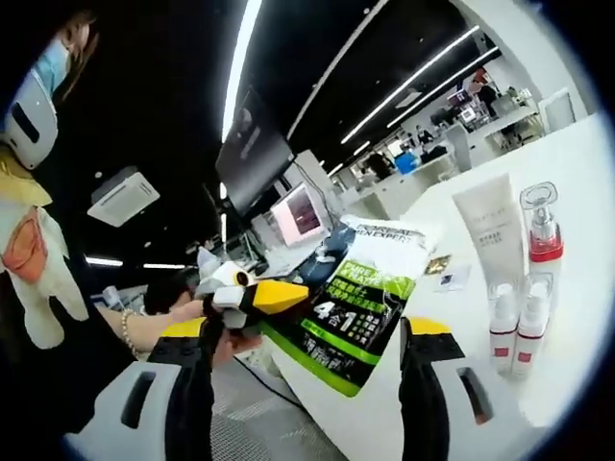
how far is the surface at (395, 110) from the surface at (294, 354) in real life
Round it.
about 6.1 m
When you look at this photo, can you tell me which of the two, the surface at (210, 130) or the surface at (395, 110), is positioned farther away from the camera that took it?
the surface at (395, 110)
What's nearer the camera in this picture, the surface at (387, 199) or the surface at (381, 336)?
the surface at (381, 336)
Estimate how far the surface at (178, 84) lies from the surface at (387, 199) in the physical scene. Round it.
about 3.2 m
